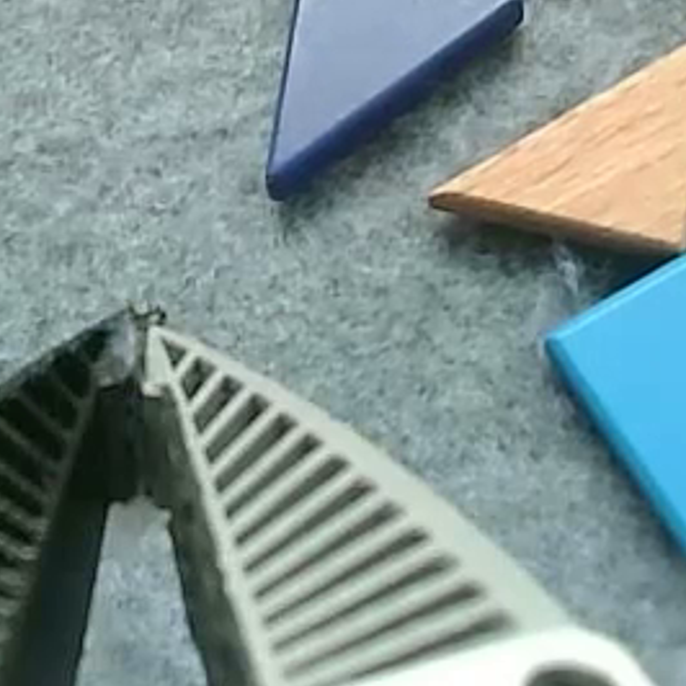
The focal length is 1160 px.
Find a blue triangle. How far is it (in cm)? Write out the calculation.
Location: (398, 6)
Endpoints: (294, 3), (500, 38)
Size in pixels = sqrt((500 - 294)^2 + (38 - 3)^2) = 209 px
Actual size: about 3.1 cm
Depth = focal length * actual size / size in pixels = 1160 * 3.1 / 209 = 17.2 cm
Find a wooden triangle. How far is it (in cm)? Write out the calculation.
Location: (609, 174)
Endpoints: (576, 106), (660, 251)
Size in pixels = sqrt((660 - 576)^2 + (251 - 106)^2) = 168 px
Actual size: about 2.2 cm
Depth = focal length * actual size / size in pixels = 1160 * 2.2 / 168 = 15.2 cm
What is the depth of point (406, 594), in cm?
8.5
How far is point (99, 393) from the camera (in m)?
0.119
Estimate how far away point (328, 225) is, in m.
0.173
